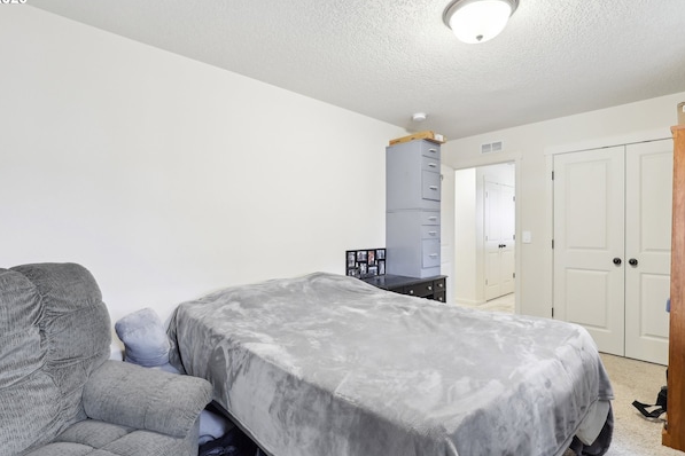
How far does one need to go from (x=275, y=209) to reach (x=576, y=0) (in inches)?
90.4

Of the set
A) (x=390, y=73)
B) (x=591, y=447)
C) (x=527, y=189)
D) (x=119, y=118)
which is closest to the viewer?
(x=591, y=447)

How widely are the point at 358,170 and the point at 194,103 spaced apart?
5.47ft

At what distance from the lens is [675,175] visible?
1.90 metres

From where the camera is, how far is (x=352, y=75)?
8.50ft

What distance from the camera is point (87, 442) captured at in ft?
4.03

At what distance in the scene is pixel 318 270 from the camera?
10.1 ft

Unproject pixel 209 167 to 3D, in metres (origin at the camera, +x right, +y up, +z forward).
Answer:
(-0.97, 0.44, 2.43)

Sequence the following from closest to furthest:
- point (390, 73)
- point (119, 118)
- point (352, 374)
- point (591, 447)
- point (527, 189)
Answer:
point (352, 374) < point (591, 447) < point (119, 118) < point (390, 73) < point (527, 189)

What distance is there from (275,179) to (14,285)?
1774 mm

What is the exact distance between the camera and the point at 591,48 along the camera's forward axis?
7.24 feet

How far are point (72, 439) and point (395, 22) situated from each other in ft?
8.15

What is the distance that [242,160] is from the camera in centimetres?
261

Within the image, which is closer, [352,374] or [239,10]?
[352,374]

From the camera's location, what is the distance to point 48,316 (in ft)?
4.61

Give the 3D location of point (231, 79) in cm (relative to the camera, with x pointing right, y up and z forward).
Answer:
(-84, 113, 255)

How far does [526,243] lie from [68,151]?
13.9 ft

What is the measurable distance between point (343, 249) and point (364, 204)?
55 cm

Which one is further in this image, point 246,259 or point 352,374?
point 246,259

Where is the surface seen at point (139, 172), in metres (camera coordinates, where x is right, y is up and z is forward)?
(-1.29, 0.35, 2.13)

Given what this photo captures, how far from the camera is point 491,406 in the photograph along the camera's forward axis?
101cm

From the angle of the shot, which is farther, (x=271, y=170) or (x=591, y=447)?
(x=271, y=170)

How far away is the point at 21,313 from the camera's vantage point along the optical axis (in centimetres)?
131
